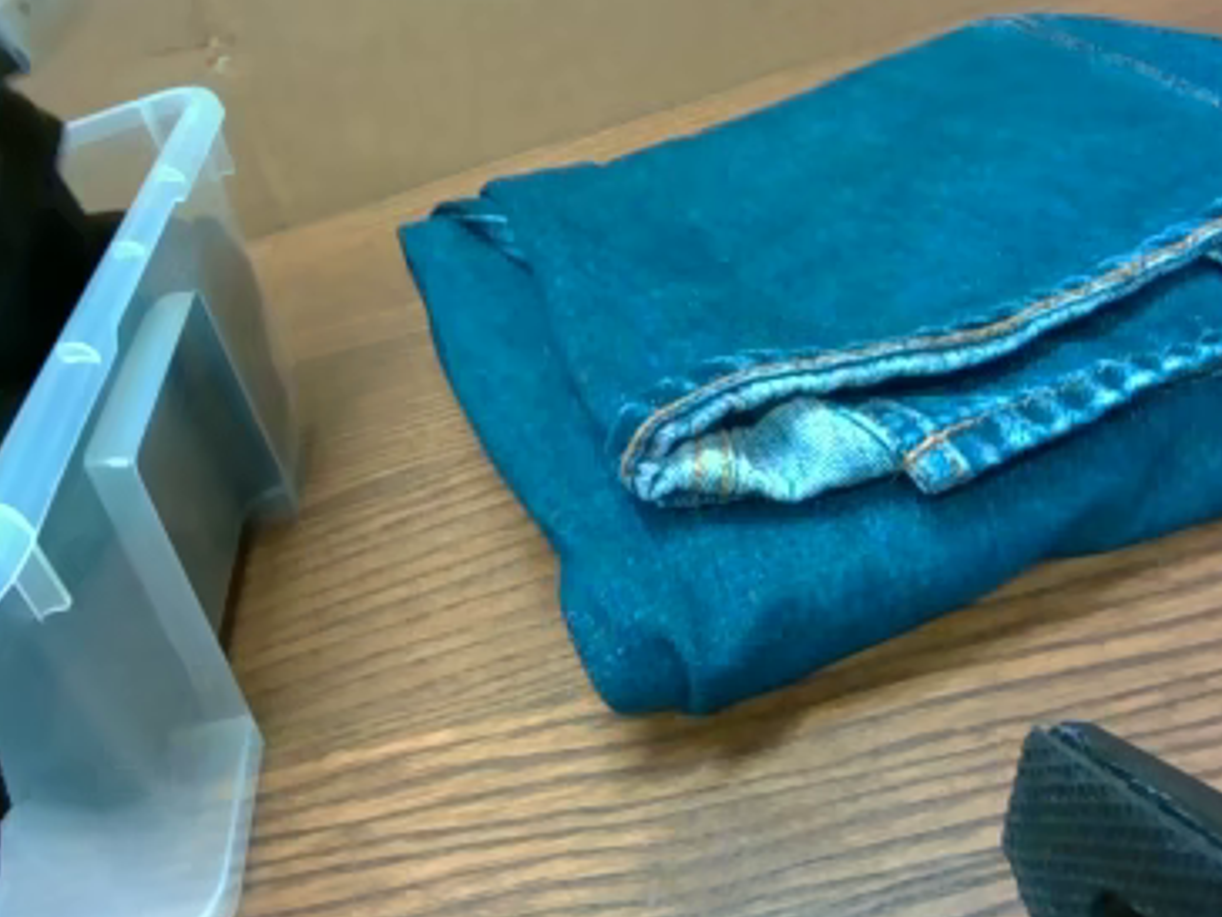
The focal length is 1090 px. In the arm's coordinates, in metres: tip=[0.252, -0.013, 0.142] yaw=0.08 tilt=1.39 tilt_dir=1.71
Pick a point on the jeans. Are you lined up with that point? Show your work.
Jeans: pixel (1018, 354)
Going straight down, the gripper lands: below the image
Gap right in the image ≈ 0.104 m
Gap up in the image ≈ 0.177 m
Image right, in the arm's axes = (cos(yaw), sin(yaw)) = (cos(0.08), sin(0.08)) = (0.997, 0.080)
Image up, in the arm's axes = (-sin(yaw), cos(yaw)) = (-0.080, 0.997)
Move = gap right × image right + gap up × image up = 0.104 × (0.997, 0.080) + 0.177 × (-0.080, 0.997) = (0.090, 0.185) m
Target = tip + move = (0.252, -0.013) + (0.090, 0.185) = (0.342, 0.172) m
Distance to move = √(0.090² + 0.185²) = 0.206 m
Lined up (within 0.02 m)? 0.206 ≥ 0.02, so no
